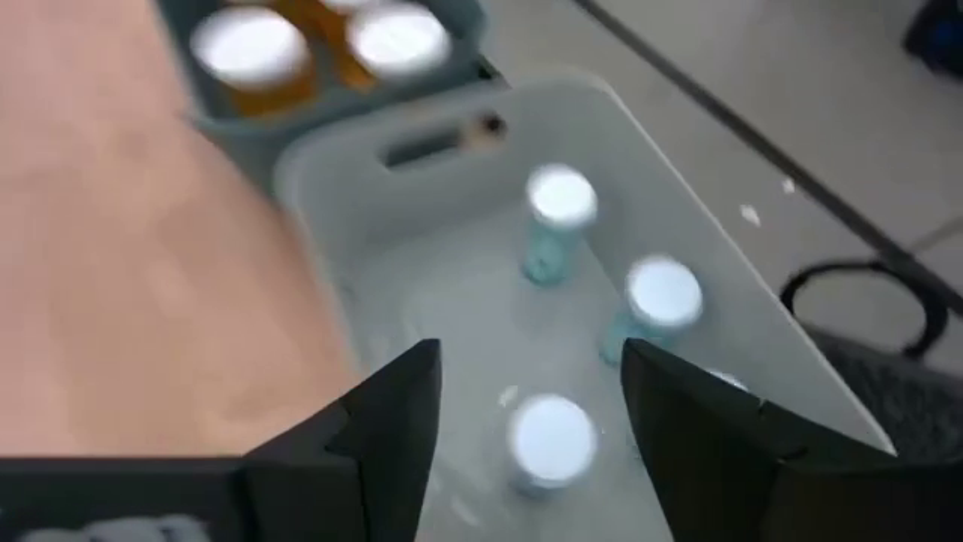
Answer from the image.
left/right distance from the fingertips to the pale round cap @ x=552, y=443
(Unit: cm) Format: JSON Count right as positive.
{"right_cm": 1.1}
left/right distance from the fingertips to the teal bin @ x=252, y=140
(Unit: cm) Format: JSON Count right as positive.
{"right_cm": -10.3}
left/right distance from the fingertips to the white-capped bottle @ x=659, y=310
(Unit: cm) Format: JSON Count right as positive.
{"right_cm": 5.2}
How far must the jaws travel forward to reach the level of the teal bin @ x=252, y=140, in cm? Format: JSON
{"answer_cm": 10.4}
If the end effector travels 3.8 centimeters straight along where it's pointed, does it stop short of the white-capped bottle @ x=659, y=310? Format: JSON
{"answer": true}
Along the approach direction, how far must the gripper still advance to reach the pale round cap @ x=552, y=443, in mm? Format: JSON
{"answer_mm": 28}
